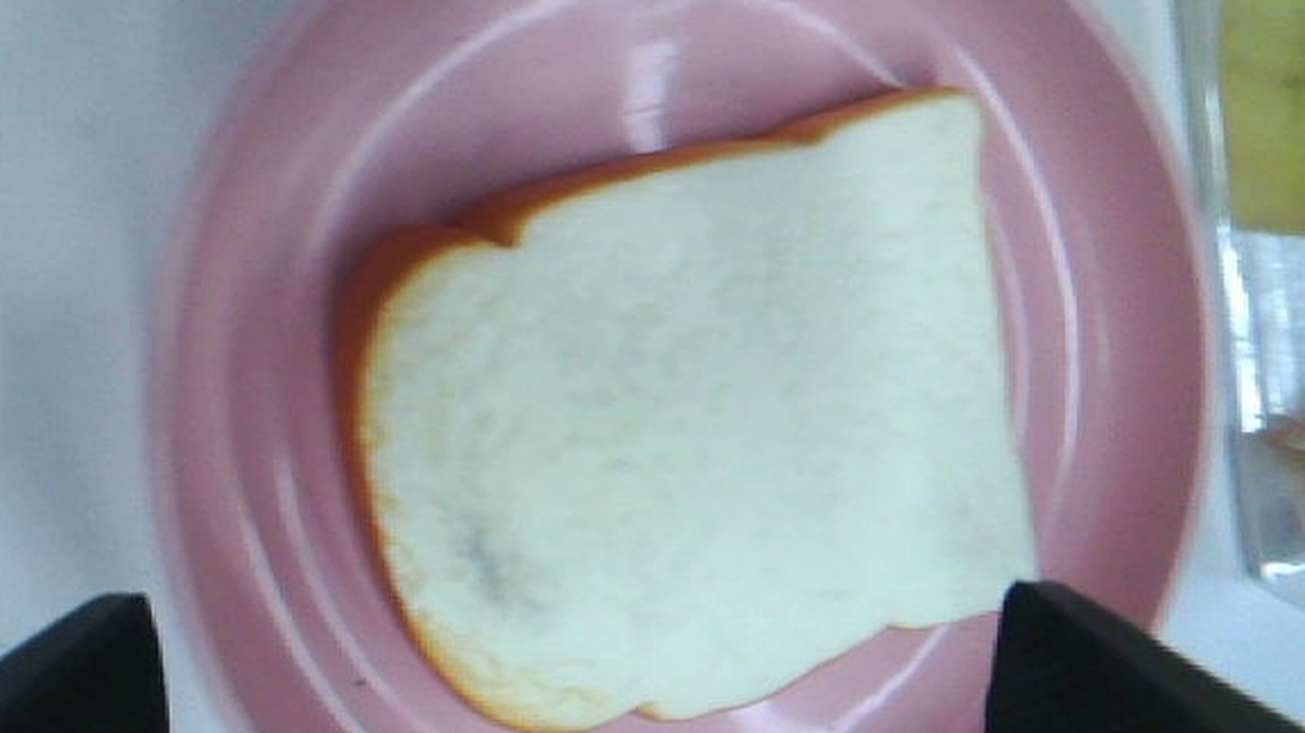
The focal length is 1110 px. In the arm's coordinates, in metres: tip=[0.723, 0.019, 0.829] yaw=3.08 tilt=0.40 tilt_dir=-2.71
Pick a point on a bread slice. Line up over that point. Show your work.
Bread slice: at (679, 435)
Where the gripper would land: (422, 492)
Gap right in the image ≈ 0.047 m
Gap up in the image ≈ 0.007 m
Image right, in the arm's axes = (cos(yaw), sin(yaw)) = (cos(3.08), sin(3.08)) = (-0.998, 0.062)
Image up, in the arm's axes = (-sin(yaw), cos(yaw)) = (-0.062, -0.998)
Move = gap right * image right + gap up * image up = 0.047 * (-0.998, 0.062) + 0.007 * (-0.062, -0.998) = (-0.047, -0.004) m
Target = tip + move = (0.723, 0.019) + (-0.047, -0.004) = (0.676, 0.015) m
Length of the move = sqrt((-0.047)^2 + (-0.004)^2) = 0.047 m
Lined up before moving (within 0.02 m)? 0.047 >= 0.02, so no
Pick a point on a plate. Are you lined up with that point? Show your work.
Plate: at (528, 28)
Where the gripper would land: (422, 492)
Gap right in the image ≈ 0.024 m
Gap up in the image ≈ 0.077 m
Image right, in the arm's axes = (cos(yaw), sin(yaw)) = (cos(3.08), sin(3.08)) = (-0.998, 0.062)
Image up, in the arm's axes = (-sin(yaw), cos(yaw)) = (-0.062, -0.998)
Move = gap right * image right + gap up * image up = 0.024 * (-0.998, 0.062) + 0.077 * (-0.062, -0.998) = (-0.029, -0.075) m
Target = tip + move = (0.723, 0.019) + (-0.029, -0.075) = (0.694, -0.056) m
Length of the move = sqrt((-0.029)^2 + (-0.075)^2) = 0.080 m
Lined up (within 0.02 m)? 0.080 >= 0.02, so no
